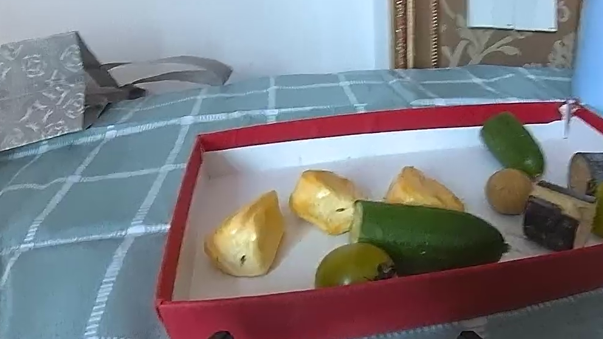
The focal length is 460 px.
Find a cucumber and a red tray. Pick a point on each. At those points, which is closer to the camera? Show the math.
Cucumber: pixel (420, 238), depth ≈ 20.6 cm
Red tray: pixel (292, 318), depth ≈ 17.6 cm
Comparison: 17.6 < 20.6
Answer: red tray
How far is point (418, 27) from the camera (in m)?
0.67
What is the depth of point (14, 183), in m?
0.36
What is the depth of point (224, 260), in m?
0.23
